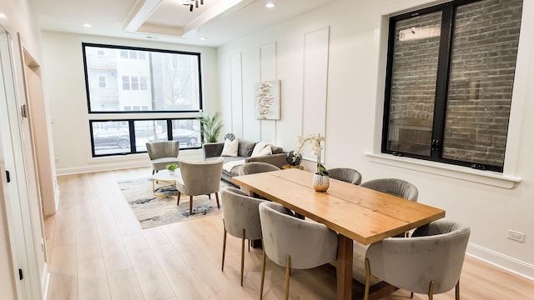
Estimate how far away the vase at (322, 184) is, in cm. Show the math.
Endpoints: (320, 174), (320, 192)
True size ≈ 15.6 cm
Size in pixels = 192 - 174 = 18 px
Focal length ≈ 300 px
Distance = focal length · true size / size in pixels = 300 · 15.6 / 18 = 260.0 cm
